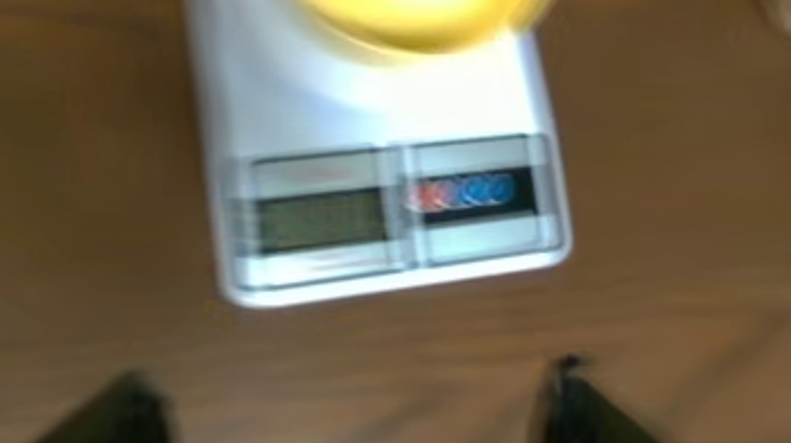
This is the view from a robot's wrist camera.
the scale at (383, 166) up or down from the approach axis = down
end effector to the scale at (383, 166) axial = 0.22 meters
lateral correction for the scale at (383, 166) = right
